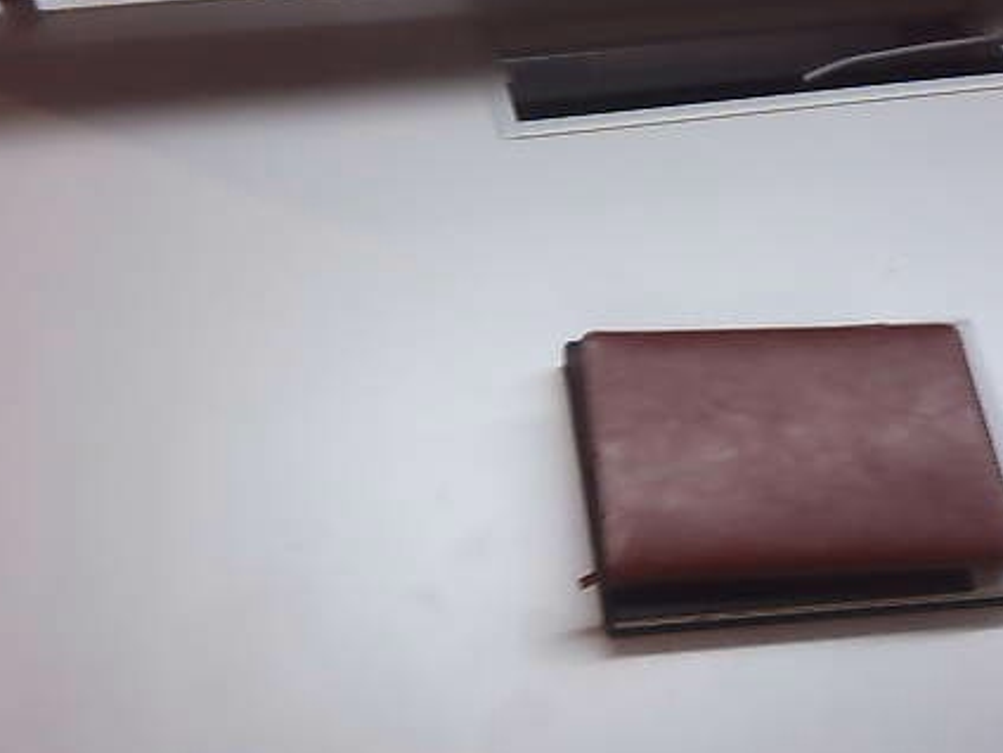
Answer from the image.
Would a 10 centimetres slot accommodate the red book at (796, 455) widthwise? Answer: no
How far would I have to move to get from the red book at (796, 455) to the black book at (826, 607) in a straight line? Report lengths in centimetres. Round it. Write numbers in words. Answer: eight centimetres
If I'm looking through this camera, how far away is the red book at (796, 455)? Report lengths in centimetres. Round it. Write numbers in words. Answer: fifty-seven centimetres
